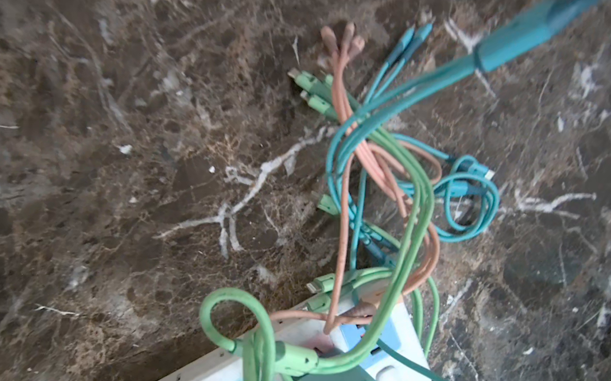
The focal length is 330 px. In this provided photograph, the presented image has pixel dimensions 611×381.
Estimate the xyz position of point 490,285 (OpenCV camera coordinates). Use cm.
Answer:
(14.5, 7.3, 28.4)

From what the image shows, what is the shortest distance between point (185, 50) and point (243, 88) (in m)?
0.045

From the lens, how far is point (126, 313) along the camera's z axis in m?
0.186

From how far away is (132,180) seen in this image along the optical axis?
197mm

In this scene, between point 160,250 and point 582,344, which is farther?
point 582,344

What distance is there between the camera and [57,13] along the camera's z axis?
19.2 cm

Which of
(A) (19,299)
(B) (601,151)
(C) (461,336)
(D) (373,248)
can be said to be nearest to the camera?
(A) (19,299)

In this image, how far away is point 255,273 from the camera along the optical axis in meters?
0.218

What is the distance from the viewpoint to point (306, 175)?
239mm

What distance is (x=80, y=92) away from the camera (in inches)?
7.55

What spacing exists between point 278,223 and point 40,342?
166 millimetres

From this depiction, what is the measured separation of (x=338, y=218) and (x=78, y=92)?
7.49 inches

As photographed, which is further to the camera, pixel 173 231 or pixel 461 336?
pixel 461 336

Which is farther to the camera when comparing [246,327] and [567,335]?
[567,335]

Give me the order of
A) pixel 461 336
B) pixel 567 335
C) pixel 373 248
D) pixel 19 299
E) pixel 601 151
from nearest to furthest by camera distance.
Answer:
pixel 19 299
pixel 373 248
pixel 461 336
pixel 567 335
pixel 601 151

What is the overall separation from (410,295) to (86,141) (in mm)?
249

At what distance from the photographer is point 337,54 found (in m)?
0.255

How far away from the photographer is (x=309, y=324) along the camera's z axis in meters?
0.197

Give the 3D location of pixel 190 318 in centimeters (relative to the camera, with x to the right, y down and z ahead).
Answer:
(-7.6, 8.0, 20.0)

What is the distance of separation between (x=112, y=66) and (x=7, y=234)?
0.117 meters

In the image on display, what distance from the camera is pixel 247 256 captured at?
0.713 feet

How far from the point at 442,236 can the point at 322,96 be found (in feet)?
0.446

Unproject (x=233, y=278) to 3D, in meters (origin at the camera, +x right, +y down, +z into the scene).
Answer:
(-0.050, 0.057, 0.213)
